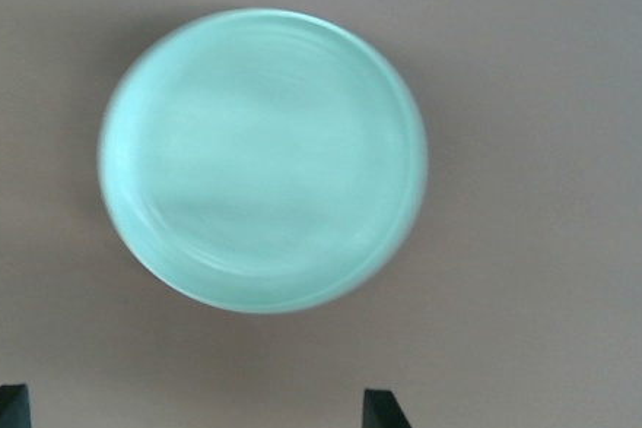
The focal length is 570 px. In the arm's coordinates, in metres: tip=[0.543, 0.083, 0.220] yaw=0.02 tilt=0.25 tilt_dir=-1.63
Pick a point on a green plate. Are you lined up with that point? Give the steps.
Green plate: pixel (263, 158)
Spot straight below the gripper: (225, 164)
Error right in the picture ≈ 0.026 m
Error up in the picture ≈ 0.003 m
Picture right, in the arm's axes = (cos(yaw), sin(yaw)) = (cos(0.02), sin(0.02)) = (1.000, 0.020)
Picture up, in the arm's axes = (-sin(yaw), cos(yaw)) = (-0.020, 1.000)
Move = error right · picture right + error up · picture up = 0.026 · (1.000, 0.020) + 0.003 · (-0.020, 1.000) = (0.026, 0.004) m
Target = tip + move = (0.543, 0.083) + (0.026, 0.004) = (0.569, 0.087) m
Length of the move = √(0.026² + 0.004²) = 0.026 m
Lined up (within 0.02 m)? 0.026 ≥ 0.02, so no
